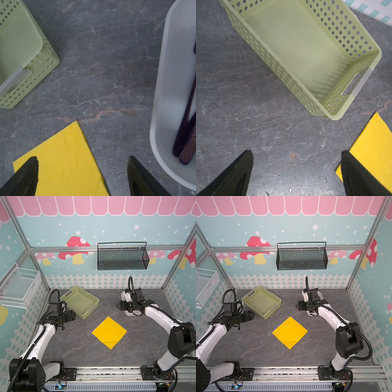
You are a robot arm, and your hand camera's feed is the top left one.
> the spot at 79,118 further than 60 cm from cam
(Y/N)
N
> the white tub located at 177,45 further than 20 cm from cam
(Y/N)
Y
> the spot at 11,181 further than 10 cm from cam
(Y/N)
N
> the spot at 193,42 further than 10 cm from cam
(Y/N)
Y
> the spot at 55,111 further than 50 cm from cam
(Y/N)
N
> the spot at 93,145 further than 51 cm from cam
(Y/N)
N
